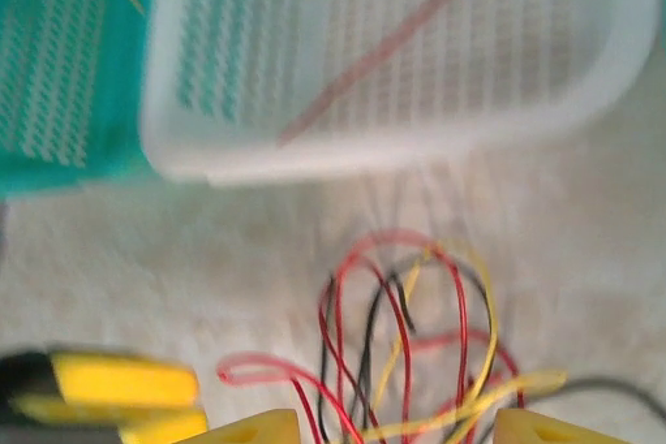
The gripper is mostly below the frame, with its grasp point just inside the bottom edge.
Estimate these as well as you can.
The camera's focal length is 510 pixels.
In the end effector frame, the vertical misalignment between the approach axis and the white basket at (267,8) is 0.064 meters up.
The axial distance from the jaws to the white basket at (267,8) is 0.312 meters.
To bring the tool in line with the white basket at (267,8), nudge it left.
